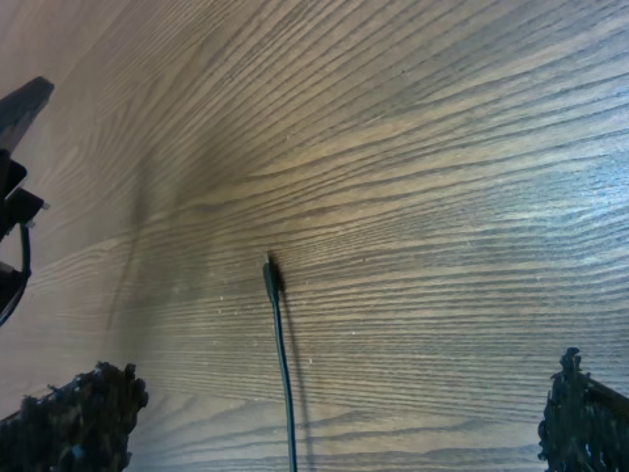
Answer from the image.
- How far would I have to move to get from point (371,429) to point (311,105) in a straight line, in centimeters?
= 20
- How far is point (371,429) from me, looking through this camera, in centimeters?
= 25
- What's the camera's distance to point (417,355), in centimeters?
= 23
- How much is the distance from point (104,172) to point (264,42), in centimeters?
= 27
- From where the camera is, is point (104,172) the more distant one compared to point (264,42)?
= Yes
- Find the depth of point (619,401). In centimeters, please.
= 7
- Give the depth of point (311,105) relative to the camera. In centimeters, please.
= 27
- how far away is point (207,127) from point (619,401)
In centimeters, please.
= 33
